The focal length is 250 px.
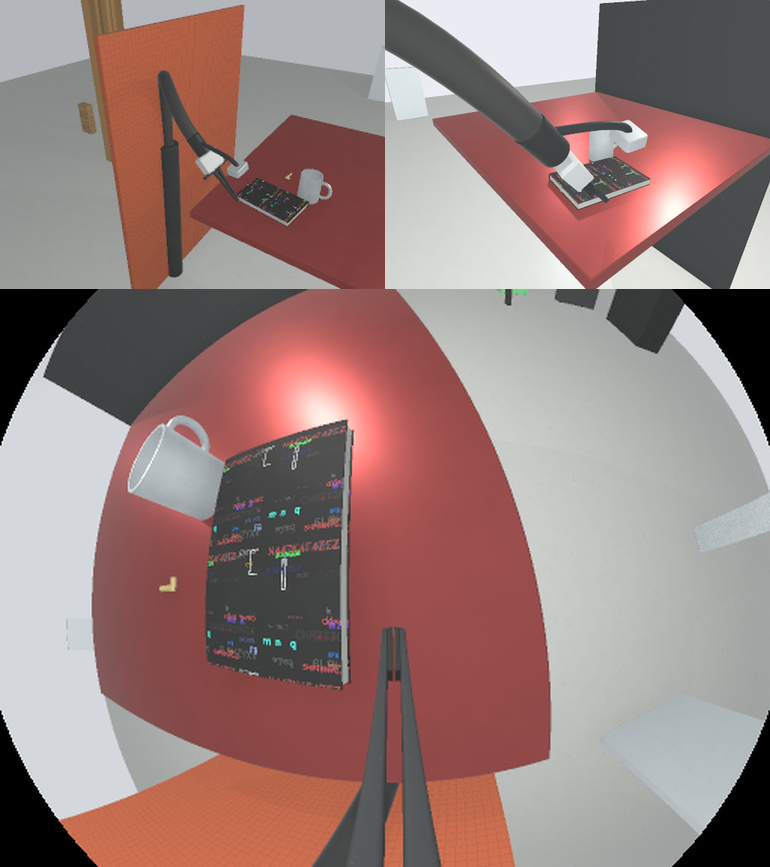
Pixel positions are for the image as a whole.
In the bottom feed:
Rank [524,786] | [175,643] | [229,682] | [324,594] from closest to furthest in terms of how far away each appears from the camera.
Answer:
[324,594]
[229,682]
[175,643]
[524,786]

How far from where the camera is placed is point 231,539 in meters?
0.184

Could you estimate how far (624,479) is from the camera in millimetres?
756

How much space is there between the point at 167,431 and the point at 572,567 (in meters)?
1.138

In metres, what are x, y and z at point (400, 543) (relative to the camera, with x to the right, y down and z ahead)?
(0.010, -0.023, 0.167)

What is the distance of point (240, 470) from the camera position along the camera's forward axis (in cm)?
19.4

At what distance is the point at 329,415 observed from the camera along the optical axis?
7.72 inches

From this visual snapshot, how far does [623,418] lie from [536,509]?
977mm

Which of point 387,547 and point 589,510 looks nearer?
point 387,547

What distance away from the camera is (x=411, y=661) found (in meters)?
0.156

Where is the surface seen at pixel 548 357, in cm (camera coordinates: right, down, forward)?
(100.7, -135.9, 89.7)

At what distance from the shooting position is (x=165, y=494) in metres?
0.154

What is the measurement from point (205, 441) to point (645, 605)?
1.458 meters

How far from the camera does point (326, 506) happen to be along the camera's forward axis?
0.165 metres

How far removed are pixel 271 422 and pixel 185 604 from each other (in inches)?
8.48

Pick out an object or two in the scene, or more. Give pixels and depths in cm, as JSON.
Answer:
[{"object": "mug", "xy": [178, 470], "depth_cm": 15.1}, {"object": "book", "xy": [283, 560], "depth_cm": 16.8}]

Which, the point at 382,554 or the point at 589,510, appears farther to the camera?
the point at 589,510

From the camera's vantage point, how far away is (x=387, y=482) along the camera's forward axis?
6.86 inches
